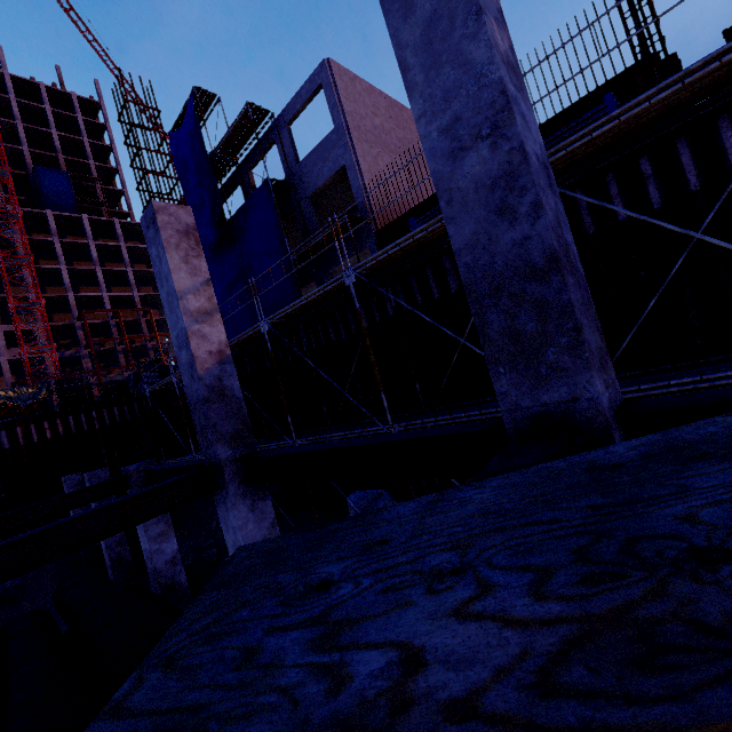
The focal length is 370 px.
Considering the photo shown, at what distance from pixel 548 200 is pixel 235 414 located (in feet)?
16.6

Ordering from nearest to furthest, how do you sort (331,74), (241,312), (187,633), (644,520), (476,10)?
(644,520) → (187,633) → (476,10) → (331,74) → (241,312)

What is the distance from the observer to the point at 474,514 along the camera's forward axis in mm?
1356

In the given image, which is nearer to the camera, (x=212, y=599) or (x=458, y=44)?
(x=212, y=599)

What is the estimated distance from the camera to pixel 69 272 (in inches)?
2058

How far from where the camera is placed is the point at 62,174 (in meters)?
54.7

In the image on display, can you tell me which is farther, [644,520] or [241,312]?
[241,312]

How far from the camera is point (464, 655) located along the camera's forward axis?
74 cm

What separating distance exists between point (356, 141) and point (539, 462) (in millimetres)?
18362

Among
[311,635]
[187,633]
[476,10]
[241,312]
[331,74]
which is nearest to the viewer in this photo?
[311,635]

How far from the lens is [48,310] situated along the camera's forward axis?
51.4 metres

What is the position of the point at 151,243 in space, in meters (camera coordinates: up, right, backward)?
(1.96, -3.42, -5.84)

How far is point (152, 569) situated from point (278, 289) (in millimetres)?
13162

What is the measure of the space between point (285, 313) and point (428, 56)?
9.51 meters

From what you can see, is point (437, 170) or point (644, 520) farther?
point (437, 170)

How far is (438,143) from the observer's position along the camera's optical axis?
2.50m

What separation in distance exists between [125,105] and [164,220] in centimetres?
201

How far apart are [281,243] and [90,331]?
5186cm

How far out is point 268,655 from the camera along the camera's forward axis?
0.90 meters

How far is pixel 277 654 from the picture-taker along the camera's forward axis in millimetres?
898

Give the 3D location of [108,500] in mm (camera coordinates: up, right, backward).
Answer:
(-4550, -8732, -12391)

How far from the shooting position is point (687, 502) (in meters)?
1.04

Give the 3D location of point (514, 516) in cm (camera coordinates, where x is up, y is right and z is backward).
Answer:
(-51, 51, -125)
